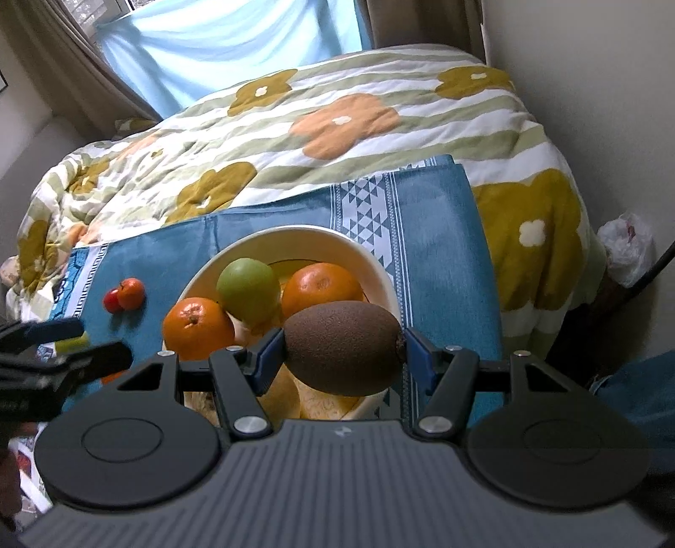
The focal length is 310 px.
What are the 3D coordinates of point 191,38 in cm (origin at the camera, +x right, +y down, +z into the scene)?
(-74.0, -109.3, 113.9)

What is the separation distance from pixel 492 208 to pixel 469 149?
0.166 meters

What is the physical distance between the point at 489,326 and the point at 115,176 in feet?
4.361

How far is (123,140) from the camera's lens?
1185 millimetres

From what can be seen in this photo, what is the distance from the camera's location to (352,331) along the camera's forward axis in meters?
0.129

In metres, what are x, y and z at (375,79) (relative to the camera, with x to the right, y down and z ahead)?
(0.104, -0.554, 0.859)

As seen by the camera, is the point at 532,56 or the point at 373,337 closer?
the point at 373,337

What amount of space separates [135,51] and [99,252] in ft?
4.766

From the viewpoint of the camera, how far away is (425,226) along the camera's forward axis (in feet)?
0.907

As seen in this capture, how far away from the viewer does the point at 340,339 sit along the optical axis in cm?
12.7

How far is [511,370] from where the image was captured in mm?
76

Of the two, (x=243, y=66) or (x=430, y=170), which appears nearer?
(x=430, y=170)

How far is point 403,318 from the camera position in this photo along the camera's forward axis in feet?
0.773

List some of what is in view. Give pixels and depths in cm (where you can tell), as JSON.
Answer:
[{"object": "white plastic bag", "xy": [628, 249]}, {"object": "brown kiwi", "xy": [341, 347], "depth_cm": 12.6}, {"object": "cream bowl", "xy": [374, 280], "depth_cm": 23.1}]

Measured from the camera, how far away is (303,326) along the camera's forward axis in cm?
13.4

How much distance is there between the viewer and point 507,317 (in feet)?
1.432

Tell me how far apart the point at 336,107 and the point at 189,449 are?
2.951 feet

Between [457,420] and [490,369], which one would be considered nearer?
[457,420]
